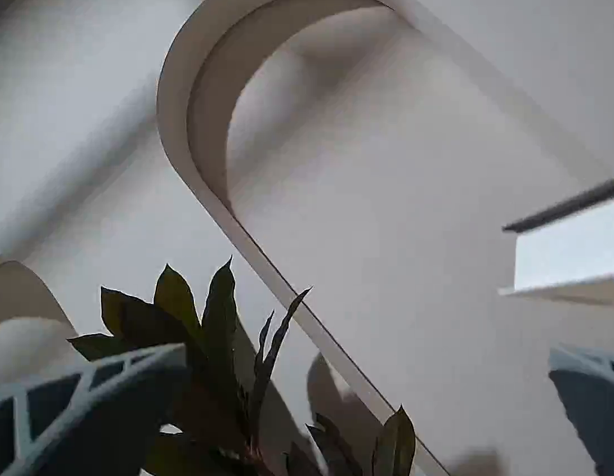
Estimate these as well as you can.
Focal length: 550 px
Checking: how far is point (243,25) from my camera right now? Report lengths in centimetres.
about 174 cm
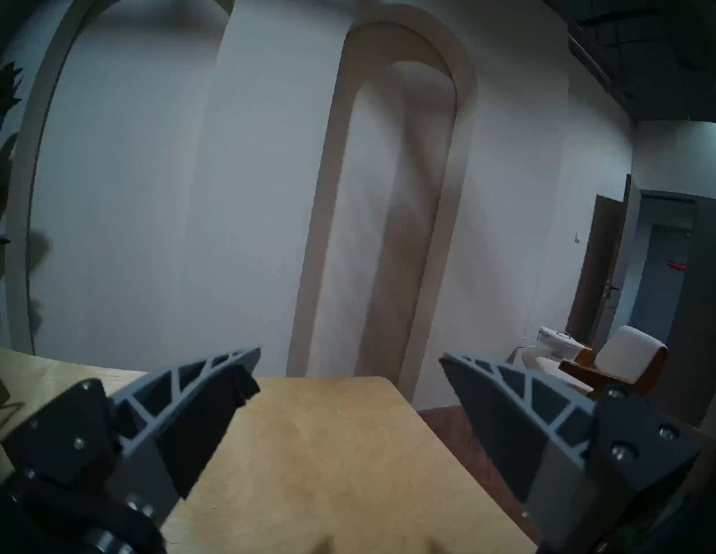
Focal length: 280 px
Checking: how far is point (355,7) from my camera right now? Report lengths in centimetres.
about 108 cm
